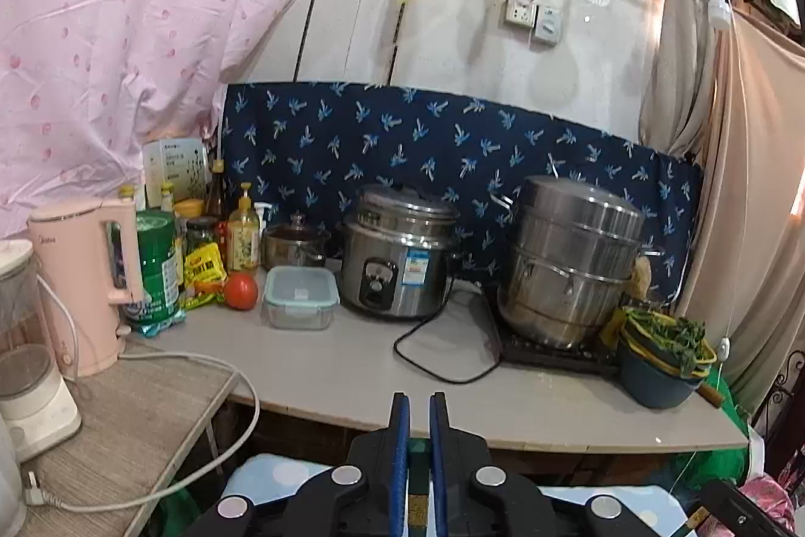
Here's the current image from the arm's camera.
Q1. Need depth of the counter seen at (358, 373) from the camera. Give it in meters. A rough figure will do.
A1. 0.61 meters.

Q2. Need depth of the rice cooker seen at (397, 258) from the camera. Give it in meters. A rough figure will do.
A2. 0.73 meters.

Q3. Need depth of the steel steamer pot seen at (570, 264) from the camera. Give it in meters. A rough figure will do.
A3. 0.65 meters.

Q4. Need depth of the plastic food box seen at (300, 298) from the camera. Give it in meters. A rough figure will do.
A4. 0.68 meters.

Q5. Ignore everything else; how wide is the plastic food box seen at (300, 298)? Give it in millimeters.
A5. 148 millimeters.

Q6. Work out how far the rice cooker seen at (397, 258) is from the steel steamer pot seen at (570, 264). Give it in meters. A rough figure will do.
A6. 0.33 meters.

